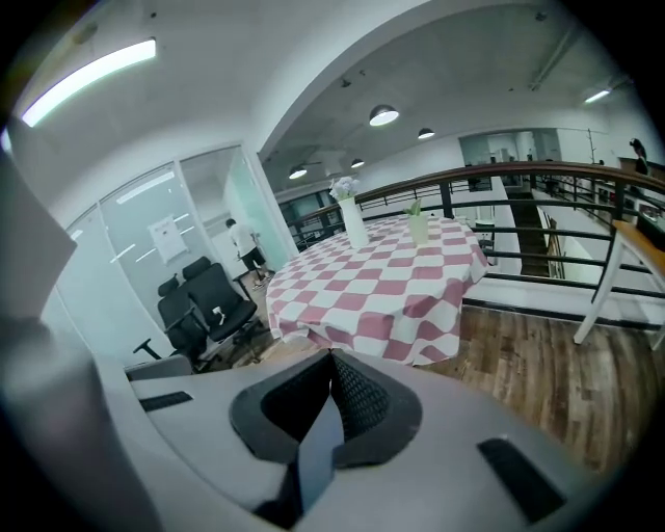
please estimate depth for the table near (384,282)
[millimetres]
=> About 428 mm
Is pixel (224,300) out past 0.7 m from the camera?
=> Yes
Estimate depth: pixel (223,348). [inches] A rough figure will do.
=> About 64 in
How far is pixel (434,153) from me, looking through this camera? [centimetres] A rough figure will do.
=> About 392 cm
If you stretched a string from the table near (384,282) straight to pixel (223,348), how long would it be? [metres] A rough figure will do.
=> About 2.12 m
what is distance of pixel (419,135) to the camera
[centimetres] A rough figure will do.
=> About 370 cm
